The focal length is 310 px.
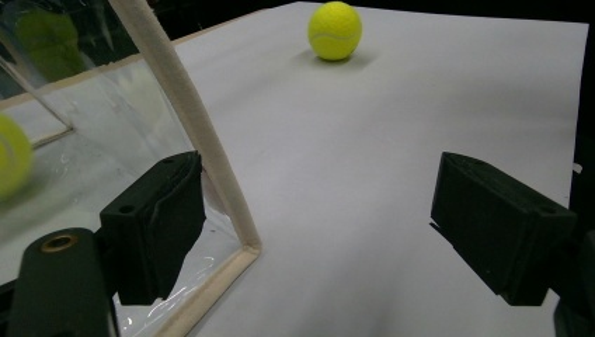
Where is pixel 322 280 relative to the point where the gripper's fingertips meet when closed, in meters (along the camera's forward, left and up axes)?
(0.048, -0.003, -0.056)

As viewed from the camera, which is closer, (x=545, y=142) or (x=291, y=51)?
(x=545, y=142)

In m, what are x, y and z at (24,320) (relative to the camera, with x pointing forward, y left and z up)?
(0.048, 0.043, -0.024)

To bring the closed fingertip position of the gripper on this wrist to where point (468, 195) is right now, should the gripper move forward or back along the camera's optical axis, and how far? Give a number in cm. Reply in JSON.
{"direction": "back", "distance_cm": 2.9}

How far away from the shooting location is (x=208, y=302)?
0.15 m

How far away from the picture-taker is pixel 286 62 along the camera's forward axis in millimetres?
392

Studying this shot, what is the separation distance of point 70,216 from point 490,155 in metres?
0.30

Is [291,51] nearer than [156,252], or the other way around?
[156,252]

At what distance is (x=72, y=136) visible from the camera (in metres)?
0.28

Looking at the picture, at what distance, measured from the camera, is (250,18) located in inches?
22.20

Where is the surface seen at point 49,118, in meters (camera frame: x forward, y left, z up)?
(0.311, 0.255, 0.052)

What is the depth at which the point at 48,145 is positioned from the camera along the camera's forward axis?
0.27 metres

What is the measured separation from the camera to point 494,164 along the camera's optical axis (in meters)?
0.22

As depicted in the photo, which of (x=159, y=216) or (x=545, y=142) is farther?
(x=545, y=142)

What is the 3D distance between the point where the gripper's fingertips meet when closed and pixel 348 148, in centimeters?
14.0

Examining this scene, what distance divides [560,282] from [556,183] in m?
0.18

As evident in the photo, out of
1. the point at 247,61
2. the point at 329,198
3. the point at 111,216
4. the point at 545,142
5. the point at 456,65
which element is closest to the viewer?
the point at 111,216

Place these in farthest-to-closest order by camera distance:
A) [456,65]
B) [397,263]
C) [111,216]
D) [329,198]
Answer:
[456,65] → [329,198] → [397,263] → [111,216]

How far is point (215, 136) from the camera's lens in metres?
0.13

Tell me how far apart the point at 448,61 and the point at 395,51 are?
0.07 meters

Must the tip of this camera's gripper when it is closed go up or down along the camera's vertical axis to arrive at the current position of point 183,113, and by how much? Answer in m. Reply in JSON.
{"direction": "up", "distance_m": 0.023}

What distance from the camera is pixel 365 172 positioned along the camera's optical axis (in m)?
0.22

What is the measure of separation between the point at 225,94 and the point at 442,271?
0.876 feet

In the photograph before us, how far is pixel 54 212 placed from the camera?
20.7 cm

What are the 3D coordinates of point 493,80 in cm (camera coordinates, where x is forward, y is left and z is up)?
(32.8, -21.2, 9.5)

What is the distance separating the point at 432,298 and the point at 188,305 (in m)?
0.12
